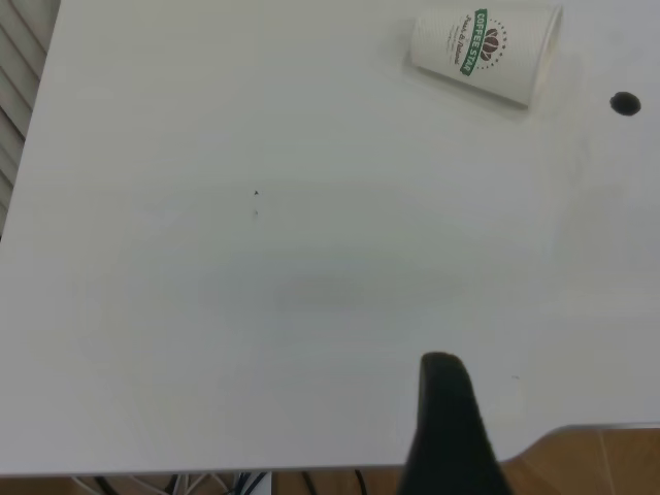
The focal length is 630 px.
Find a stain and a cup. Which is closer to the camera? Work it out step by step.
Stain: at (624, 103), depth ≈ 59.2 cm
Cup: at (493, 46), depth ≈ 53.7 cm
Depths: 53.7 < 59.2
Closer: cup
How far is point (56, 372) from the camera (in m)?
0.495
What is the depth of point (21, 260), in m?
0.537
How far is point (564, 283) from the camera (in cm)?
51.6
